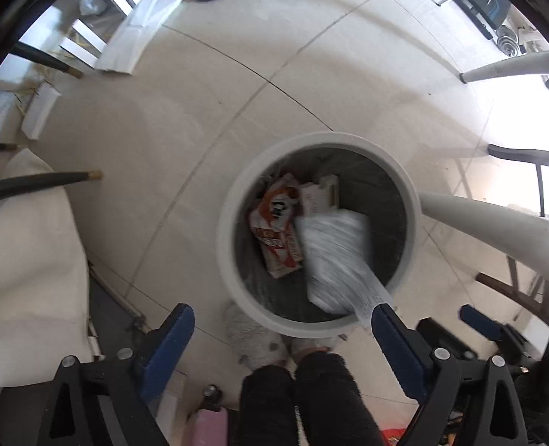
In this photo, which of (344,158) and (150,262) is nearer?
(344,158)

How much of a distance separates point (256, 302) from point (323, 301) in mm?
103

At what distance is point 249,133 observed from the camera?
48.9 cm

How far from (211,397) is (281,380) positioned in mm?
316

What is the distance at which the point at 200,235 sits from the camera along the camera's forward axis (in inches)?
20.98

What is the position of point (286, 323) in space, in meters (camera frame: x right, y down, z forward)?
(0.015, 0.132, 0.281)

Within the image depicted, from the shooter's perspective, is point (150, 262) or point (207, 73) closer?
point (207, 73)

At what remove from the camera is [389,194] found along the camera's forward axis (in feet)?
0.912

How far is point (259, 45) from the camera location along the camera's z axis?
43.3 cm

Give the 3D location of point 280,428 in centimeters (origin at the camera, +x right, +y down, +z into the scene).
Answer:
(0.8, 36.5, 28.5)

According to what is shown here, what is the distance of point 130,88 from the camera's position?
1.384 feet

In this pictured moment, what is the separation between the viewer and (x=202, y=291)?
568mm

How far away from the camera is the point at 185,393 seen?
61.3 centimetres

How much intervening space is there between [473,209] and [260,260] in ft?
1.243

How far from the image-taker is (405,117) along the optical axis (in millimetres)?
506

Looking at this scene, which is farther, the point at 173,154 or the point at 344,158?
the point at 173,154

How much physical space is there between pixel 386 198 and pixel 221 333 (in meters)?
0.573

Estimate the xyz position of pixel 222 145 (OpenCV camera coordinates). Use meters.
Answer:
(-0.118, -0.177, 0.489)

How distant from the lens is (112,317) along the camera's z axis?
0.459m

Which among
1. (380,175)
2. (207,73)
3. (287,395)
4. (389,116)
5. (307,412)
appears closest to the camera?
(380,175)

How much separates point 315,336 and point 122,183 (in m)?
0.548

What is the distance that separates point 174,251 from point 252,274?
30.5 cm

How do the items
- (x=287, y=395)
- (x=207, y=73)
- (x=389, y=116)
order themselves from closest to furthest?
(x=287, y=395) → (x=207, y=73) → (x=389, y=116)
